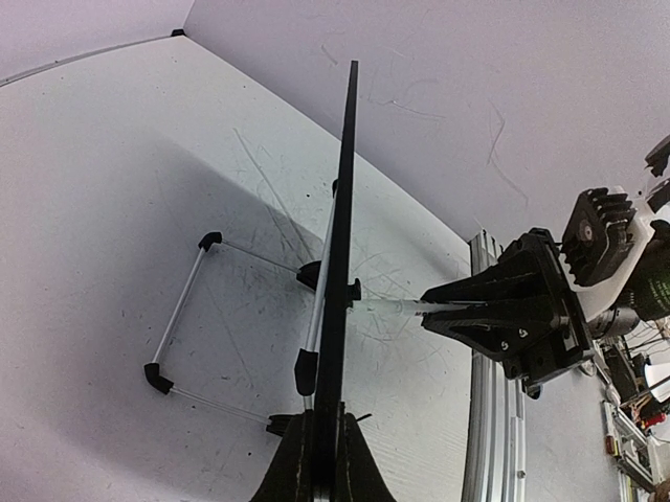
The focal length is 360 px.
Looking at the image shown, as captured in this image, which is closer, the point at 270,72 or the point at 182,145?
the point at 182,145

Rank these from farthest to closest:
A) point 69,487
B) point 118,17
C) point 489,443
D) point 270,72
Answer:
point 270,72
point 118,17
point 489,443
point 69,487

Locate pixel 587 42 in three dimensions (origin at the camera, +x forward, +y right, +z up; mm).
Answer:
(422, 443, 342)

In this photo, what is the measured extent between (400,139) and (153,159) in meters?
0.438

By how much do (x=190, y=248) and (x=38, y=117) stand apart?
0.817 feet

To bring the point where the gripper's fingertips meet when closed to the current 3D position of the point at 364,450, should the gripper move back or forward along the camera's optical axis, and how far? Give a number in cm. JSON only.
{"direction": "back", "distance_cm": 2.2}

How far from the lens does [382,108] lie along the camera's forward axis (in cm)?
60.9

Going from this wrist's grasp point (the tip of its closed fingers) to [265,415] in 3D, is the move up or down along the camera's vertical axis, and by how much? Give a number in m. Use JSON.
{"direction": "down", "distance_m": 0.084}

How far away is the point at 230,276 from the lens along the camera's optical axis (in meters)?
0.326

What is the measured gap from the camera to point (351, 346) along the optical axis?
0.352m

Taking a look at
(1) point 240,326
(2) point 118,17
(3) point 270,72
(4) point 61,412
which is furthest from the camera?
(3) point 270,72

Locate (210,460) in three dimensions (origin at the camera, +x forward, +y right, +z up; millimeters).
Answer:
(213, -82, -154)

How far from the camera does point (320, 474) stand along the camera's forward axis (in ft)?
0.224

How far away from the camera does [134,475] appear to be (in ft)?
0.584

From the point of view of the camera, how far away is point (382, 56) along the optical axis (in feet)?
1.835

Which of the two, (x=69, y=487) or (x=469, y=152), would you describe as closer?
(x=69, y=487)

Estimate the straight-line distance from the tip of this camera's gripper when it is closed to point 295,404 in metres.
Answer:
0.205

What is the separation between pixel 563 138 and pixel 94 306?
71.5 cm

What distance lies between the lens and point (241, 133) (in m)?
0.482

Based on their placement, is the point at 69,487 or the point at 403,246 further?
the point at 403,246

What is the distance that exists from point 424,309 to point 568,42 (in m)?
0.563

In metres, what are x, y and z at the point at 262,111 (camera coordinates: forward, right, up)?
(0.553, -0.105, 0.219)

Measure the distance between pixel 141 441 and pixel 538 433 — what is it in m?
0.521

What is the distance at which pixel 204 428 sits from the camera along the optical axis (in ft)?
0.744

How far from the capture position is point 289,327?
326 mm

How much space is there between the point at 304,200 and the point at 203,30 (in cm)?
47.0

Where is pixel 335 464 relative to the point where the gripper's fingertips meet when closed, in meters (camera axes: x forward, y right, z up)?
(-0.025, 0.002, 0.003)
